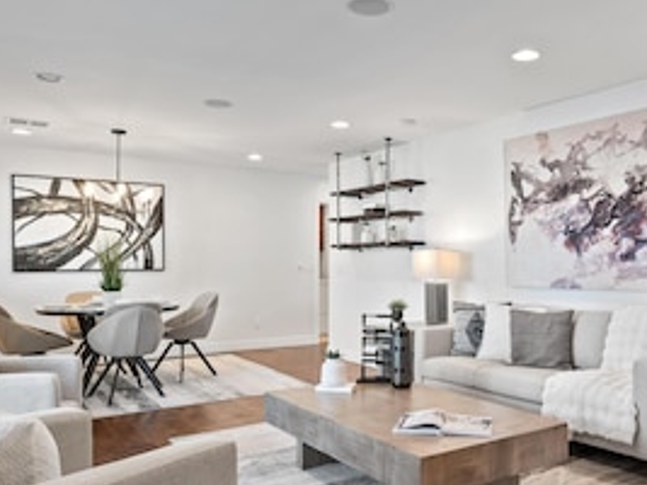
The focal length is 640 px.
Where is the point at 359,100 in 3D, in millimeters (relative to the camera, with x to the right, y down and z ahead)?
(311, -1044, 4803)

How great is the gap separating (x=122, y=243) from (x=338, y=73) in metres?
4.24

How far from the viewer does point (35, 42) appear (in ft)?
12.6

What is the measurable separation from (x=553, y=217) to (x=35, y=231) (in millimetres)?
5421

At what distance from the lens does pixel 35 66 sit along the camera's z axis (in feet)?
14.1

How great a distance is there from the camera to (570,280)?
442 cm

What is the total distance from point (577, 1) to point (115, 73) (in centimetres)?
289

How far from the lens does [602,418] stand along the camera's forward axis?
314 cm

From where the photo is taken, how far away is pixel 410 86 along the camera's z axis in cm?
438

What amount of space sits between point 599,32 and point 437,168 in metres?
2.75

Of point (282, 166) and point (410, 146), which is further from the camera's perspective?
point (282, 166)

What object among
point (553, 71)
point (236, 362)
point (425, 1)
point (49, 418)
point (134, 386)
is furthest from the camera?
point (236, 362)

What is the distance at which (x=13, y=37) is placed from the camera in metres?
3.78

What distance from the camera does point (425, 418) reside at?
2751 millimetres

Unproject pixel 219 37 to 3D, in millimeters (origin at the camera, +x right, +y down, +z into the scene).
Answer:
(-519, -1091, 3601)

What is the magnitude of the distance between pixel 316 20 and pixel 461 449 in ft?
7.14

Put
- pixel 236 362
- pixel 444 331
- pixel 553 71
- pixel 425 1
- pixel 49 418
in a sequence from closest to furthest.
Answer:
pixel 49 418 → pixel 425 1 → pixel 553 71 → pixel 444 331 → pixel 236 362

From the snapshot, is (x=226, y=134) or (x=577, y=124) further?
(x=226, y=134)

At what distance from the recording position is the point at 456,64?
387 cm

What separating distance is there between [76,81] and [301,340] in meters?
4.91

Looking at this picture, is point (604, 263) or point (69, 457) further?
point (604, 263)

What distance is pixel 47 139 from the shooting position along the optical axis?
6795mm

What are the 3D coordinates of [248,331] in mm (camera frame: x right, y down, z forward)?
(-871, 1131, 8303)
